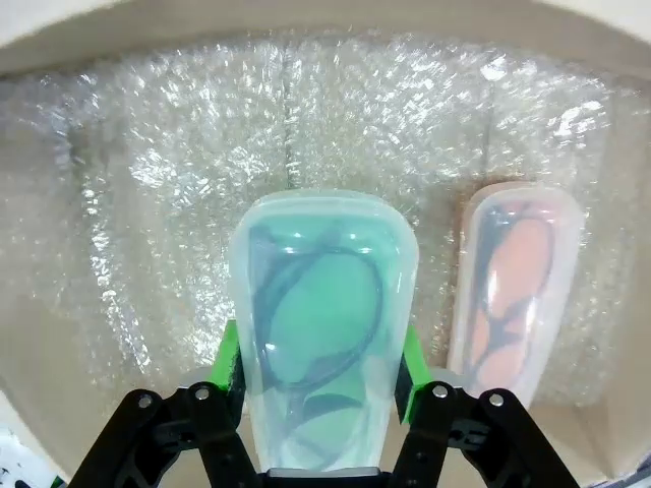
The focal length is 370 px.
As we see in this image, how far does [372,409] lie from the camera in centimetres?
12.8

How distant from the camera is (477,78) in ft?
0.503

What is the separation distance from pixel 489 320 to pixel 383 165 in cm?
10.1

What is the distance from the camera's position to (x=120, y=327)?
0.649 ft

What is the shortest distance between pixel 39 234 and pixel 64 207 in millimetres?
20

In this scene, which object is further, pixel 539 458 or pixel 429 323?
pixel 429 323

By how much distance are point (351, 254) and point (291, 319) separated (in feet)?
0.094

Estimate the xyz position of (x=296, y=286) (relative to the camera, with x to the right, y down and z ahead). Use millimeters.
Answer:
(-9, 11, 114)

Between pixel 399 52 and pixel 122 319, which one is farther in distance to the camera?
pixel 122 319

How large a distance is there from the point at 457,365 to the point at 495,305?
0.045 metres

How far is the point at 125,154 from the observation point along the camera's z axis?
6.64 inches

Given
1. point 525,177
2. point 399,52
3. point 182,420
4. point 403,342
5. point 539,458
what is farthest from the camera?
point 525,177

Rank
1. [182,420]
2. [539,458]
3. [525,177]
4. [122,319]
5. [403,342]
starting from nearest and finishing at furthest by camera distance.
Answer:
[539,458] → [182,420] → [403,342] → [525,177] → [122,319]

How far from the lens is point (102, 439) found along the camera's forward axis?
0.243 feet

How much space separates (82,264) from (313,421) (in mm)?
142

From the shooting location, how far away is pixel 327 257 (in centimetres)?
11.1

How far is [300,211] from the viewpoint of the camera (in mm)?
109

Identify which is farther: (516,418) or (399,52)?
(399,52)

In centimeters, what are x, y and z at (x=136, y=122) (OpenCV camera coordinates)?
(-9.6, -6.5, 16.2)

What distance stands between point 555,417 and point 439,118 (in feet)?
0.771

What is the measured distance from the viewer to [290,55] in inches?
5.88

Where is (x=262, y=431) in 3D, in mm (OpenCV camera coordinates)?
(-25, 73, 135)

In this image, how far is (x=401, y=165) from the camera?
0.172 m
